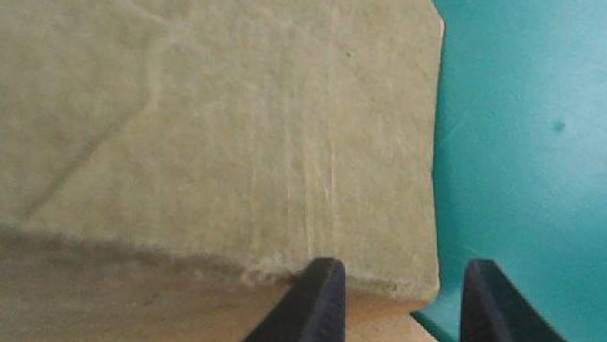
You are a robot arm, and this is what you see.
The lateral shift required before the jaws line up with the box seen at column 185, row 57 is 4 centimeters left.
